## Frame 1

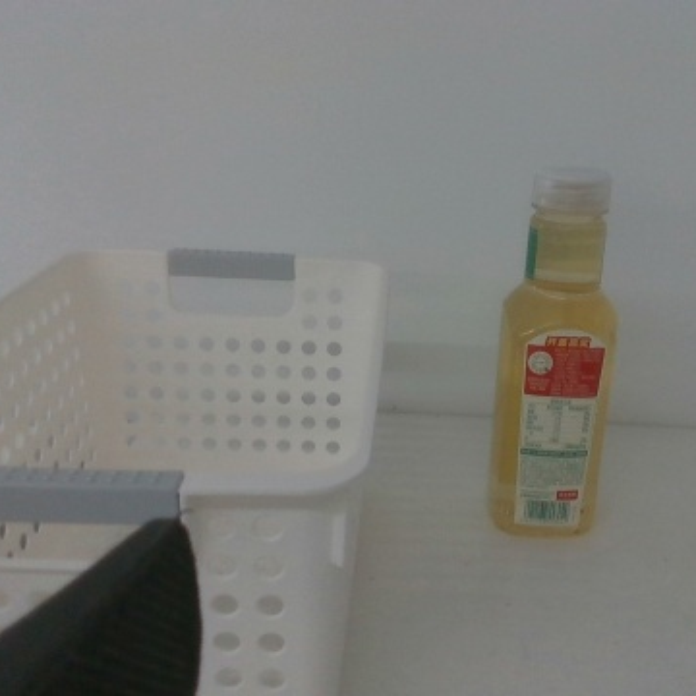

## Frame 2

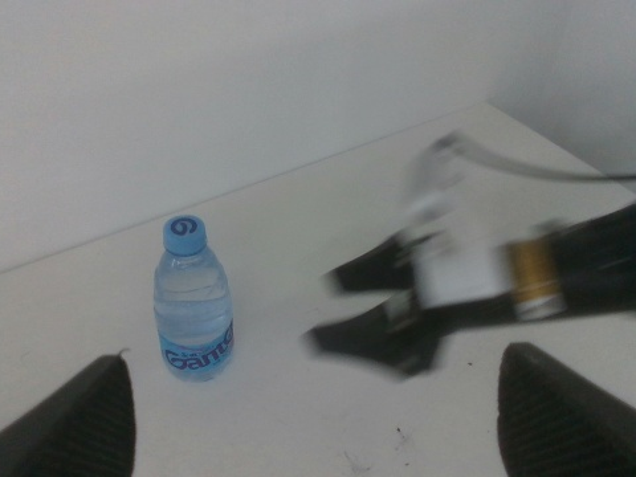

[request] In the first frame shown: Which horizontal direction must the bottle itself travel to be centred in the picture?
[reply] Left
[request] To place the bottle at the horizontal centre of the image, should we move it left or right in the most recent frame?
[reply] Right
